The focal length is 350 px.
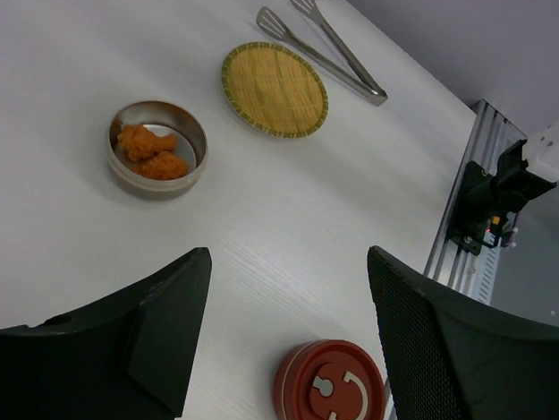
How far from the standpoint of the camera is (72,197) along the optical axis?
0.392m

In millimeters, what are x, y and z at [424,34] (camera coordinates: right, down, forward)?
(319, -386, 758)

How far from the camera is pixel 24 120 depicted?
402 millimetres

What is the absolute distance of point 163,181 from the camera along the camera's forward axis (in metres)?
0.384

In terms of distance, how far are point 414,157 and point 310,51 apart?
0.877ft

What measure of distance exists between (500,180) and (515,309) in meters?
0.233

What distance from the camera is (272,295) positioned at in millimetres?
442

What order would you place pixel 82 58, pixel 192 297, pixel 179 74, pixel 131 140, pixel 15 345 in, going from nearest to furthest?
pixel 15 345, pixel 192 297, pixel 131 140, pixel 82 58, pixel 179 74

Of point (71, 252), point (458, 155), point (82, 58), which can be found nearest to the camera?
point (71, 252)

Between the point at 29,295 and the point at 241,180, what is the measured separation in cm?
27.0

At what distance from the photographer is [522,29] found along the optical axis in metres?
0.669

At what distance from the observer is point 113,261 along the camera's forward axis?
385mm

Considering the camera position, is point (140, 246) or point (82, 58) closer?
point (140, 246)

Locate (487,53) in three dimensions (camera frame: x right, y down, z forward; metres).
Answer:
(0.442, -0.332, 0.728)

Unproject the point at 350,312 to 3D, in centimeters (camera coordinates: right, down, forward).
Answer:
(9.7, 14.0, 47.6)

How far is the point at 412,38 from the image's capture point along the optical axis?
2.541 ft

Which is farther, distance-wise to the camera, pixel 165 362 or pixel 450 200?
pixel 450 200

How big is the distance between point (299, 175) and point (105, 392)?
1.537 feet

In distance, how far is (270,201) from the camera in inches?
19.27

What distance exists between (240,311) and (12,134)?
32.7 cm

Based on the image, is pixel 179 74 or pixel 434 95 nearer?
pixel 179 74

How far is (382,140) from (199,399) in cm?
49.5

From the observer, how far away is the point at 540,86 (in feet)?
2.390
